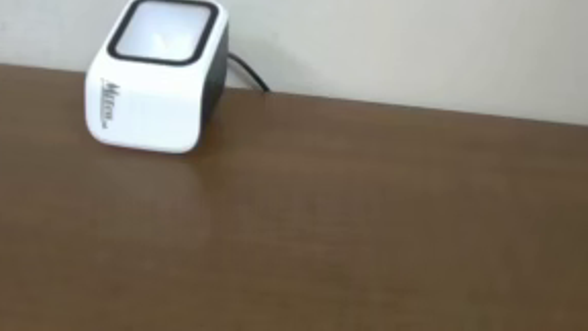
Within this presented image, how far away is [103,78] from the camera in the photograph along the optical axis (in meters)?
0.500

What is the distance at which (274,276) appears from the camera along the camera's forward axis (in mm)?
391

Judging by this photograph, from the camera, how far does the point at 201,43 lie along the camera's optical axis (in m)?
0.526

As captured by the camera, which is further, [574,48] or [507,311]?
[574,48]

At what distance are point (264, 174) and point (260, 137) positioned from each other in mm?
63

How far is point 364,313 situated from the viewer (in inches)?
14.45

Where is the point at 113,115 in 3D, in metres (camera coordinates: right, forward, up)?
(-0.136, 0.508, 0.038)

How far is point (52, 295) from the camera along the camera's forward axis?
36.8cm

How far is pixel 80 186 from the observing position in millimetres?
469

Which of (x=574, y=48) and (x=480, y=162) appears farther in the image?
(x=574, y=48)

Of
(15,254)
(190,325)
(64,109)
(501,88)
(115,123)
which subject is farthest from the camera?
(501,88)

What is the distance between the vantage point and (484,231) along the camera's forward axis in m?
0.444

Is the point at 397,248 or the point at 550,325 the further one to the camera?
the point at 397,248

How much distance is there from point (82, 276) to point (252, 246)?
10.1 cm

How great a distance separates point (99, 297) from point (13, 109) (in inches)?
10.67

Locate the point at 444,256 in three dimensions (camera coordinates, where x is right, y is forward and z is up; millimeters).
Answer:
(96, 418, -58)

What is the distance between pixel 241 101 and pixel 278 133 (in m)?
0.074

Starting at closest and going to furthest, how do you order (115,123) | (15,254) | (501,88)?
(15,254)
(115,123)
(501,88)

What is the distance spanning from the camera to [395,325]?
36.0 cm

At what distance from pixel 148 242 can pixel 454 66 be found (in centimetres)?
34.0

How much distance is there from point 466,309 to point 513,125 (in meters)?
0.278

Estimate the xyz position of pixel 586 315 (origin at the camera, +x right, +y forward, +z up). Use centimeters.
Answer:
(16.9, 37.4, -8.7)

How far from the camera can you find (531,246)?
432 mm
